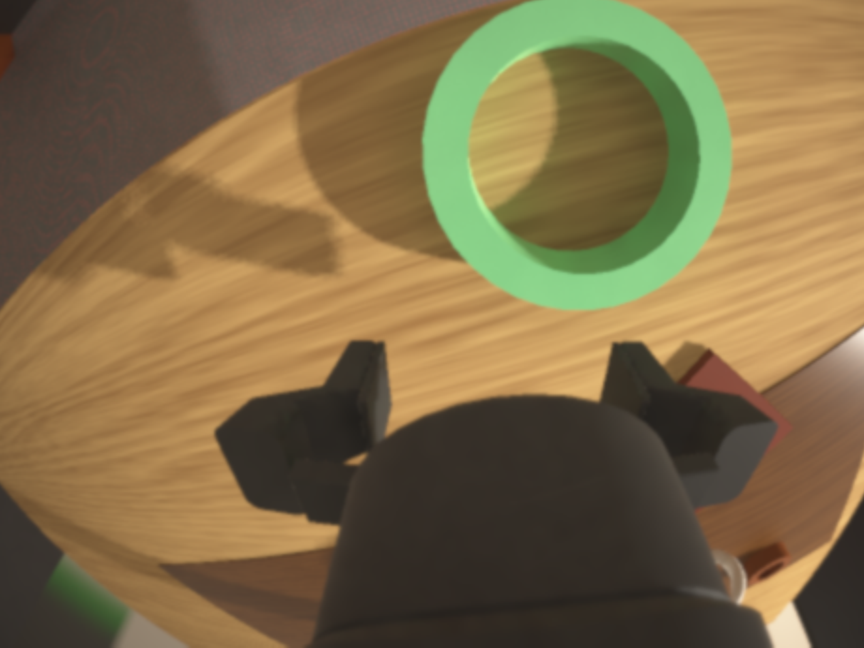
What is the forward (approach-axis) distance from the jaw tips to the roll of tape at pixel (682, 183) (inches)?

About 1.4in.

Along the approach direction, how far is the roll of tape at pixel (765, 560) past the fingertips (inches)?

Around 1.4in forward.

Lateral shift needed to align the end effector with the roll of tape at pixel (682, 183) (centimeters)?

Just about 6.6cm right.

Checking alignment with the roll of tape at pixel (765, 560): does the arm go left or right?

My answer: right.

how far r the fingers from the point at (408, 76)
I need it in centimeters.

Something like 10.4cm.

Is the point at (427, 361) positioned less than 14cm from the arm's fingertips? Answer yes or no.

Yes.

